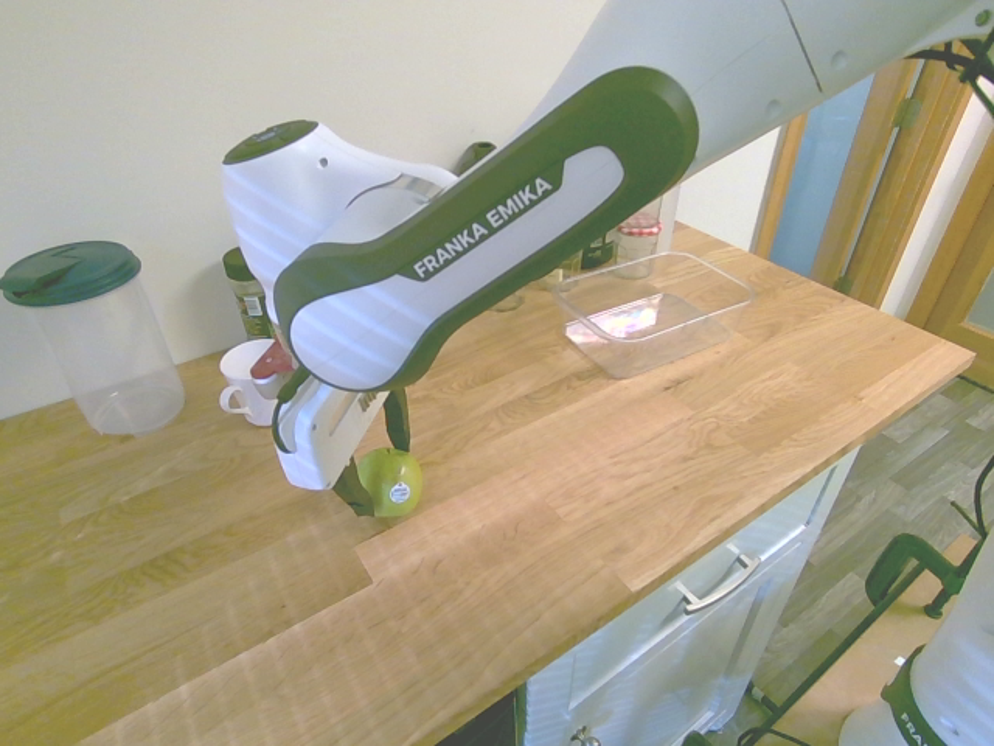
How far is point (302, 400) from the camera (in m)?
0.472
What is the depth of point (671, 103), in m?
0.264
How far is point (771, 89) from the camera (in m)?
0.275
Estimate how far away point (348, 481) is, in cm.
55.0
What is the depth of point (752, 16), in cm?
25.7
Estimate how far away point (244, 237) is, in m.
0.421
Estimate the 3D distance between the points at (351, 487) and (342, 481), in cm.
1.1
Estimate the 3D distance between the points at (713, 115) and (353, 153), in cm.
23.7
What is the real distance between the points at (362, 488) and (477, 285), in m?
0.316
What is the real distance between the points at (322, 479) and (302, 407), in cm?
6.3
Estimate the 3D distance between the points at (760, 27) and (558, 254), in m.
0.127
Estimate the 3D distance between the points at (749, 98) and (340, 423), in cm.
37.3
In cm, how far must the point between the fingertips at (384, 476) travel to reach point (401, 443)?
4.1
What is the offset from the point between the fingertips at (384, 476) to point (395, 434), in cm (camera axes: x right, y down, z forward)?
0.9, -4.2, 1.6
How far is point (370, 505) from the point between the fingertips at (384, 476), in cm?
5.1
